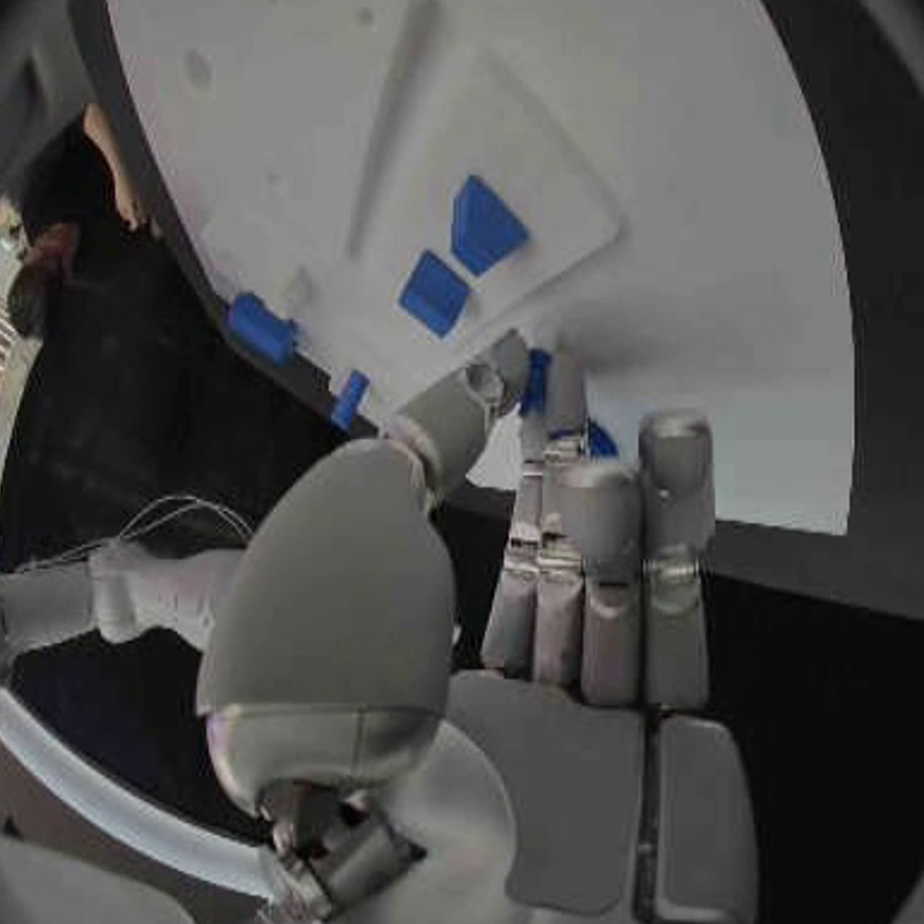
What would you say the width of the blue block @ (483, 234) is? Round it.

Around 2 centimetres.

depth of the blue block @ (483, 234)
Round it.

Around 8 centimetres.

